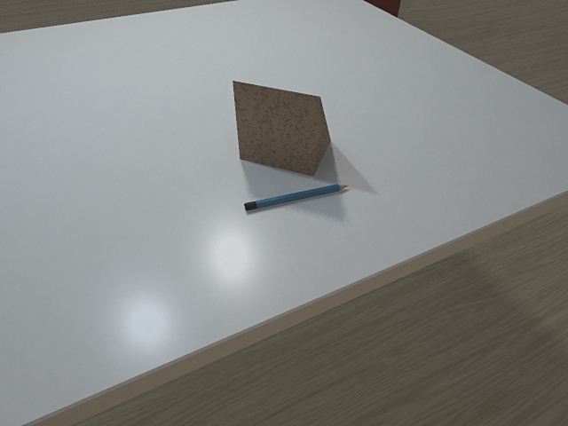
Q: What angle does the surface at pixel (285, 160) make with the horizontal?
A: 90°
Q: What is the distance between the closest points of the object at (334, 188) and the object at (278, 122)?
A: 1 inch
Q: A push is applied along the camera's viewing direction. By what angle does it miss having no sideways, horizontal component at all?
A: 45°
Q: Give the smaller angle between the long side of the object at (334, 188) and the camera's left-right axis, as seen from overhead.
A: 17°
